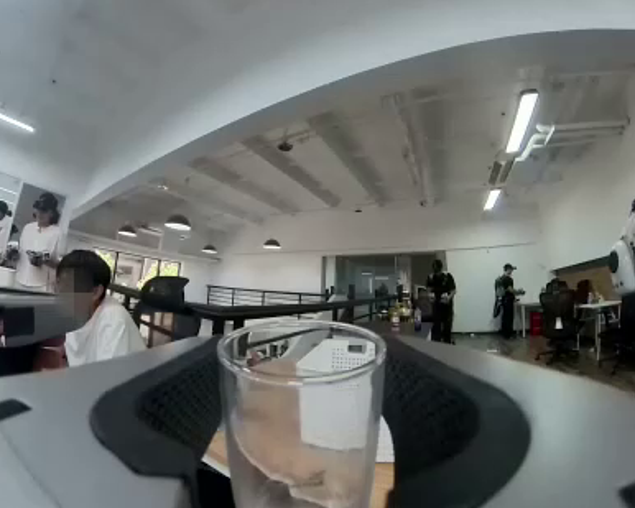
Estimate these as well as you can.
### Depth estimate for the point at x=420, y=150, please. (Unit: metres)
I'd estimate 3.918m.

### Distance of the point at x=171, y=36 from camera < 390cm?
yes

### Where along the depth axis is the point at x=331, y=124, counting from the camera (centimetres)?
370.0cm or so.

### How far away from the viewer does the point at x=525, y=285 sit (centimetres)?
About 514.1cm from the camera.

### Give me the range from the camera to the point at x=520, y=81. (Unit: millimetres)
Its depth is about 2169mm.

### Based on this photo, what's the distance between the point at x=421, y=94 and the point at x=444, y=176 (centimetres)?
That's roughly 276.2cm.

